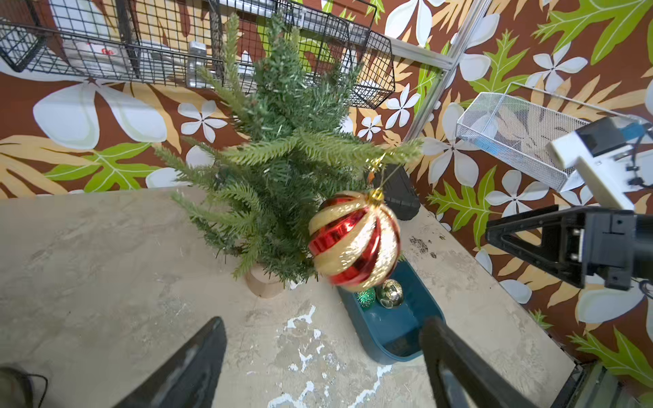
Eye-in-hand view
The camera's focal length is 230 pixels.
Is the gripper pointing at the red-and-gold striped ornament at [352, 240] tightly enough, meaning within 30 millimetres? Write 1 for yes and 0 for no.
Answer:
1
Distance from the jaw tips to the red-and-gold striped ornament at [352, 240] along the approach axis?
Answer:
about 6.6 centimetres
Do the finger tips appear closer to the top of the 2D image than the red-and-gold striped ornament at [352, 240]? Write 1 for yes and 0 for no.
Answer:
0
